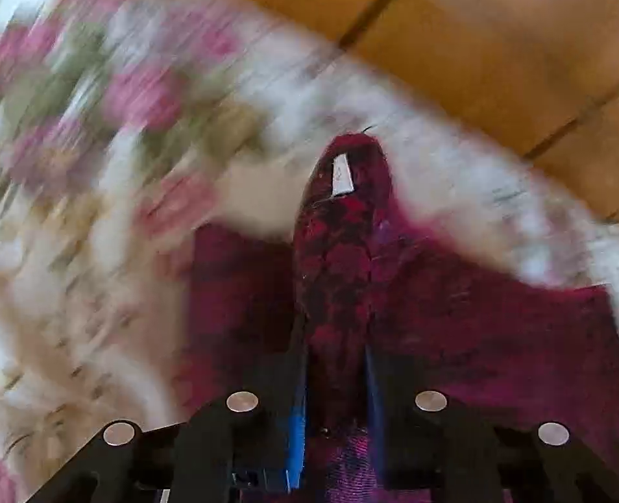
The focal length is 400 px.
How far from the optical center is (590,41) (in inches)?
16.09

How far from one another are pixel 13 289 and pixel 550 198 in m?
0.709

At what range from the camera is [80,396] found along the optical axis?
15.2 centimetres

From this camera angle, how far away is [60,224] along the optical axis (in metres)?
0.183

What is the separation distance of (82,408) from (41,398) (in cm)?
2.0

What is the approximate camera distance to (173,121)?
24.9 centimetres

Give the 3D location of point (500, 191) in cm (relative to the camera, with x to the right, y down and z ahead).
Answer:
(24.0, -7.4, 46.1)

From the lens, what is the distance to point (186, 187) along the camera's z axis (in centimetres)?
23.6

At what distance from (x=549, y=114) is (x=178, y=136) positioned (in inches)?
22.46

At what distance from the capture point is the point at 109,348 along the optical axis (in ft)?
0.561

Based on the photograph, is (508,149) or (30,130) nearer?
(30,130)

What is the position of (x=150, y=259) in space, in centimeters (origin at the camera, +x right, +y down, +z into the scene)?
(-8.6, 0.5, 20.5)

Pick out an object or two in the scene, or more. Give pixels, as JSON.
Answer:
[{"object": "small white label", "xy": [339, 177]}, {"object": "dark red patterned garment", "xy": [336, 261]}]

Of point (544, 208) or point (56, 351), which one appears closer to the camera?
point (56, 351)

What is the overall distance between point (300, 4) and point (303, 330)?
0.420 m

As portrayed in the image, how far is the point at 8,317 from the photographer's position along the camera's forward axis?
14.7cm

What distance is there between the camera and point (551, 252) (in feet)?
1.604
